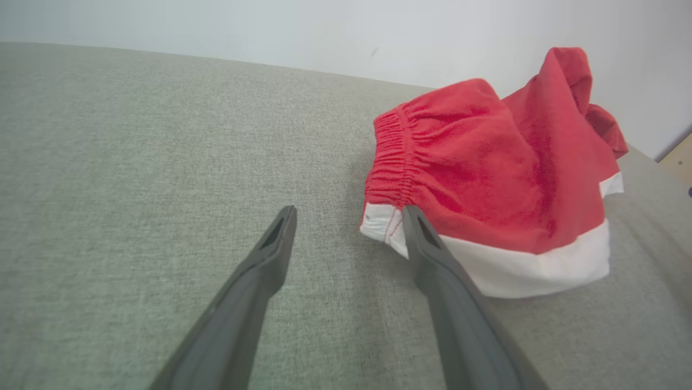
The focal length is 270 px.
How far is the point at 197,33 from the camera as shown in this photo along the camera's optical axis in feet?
1.398

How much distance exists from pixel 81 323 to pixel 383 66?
574mm

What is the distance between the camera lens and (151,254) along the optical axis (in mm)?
119

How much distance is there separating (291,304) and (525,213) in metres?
0.130

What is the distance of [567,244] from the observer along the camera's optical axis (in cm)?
13.2

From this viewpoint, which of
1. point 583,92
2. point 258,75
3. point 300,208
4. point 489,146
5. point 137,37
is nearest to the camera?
point 489,146

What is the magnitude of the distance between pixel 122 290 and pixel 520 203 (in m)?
0.194

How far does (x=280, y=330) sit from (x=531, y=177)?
157 mm

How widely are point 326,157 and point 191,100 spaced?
0.406 feet

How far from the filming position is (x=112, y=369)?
0.090 m

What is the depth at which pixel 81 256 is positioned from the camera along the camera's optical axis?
11.1 centimetres

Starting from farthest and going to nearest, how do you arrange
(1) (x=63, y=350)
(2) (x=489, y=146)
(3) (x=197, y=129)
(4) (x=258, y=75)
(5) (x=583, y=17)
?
(5) (x=583, y=17), (4) (x=258, y=75), (3) (x=197, y=129), (2) (x=489, y=146), (1) (x=63, y=350)

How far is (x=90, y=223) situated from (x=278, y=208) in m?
0.090

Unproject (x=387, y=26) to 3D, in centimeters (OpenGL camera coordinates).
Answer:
(7.6, 33.8, -48.3)

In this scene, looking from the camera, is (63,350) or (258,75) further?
(258,75)

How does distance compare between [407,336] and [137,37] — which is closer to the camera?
[407,336]

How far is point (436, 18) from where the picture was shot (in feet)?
1.609

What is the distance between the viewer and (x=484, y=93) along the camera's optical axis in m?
0.149

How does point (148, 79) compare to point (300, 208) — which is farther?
point (148, 79)

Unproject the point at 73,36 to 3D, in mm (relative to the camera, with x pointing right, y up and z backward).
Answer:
(-439, 273, -385)

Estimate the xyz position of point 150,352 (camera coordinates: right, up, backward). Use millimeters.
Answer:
(-75, -56, -96)

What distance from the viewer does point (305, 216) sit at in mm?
151

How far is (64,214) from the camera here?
12.1 cm
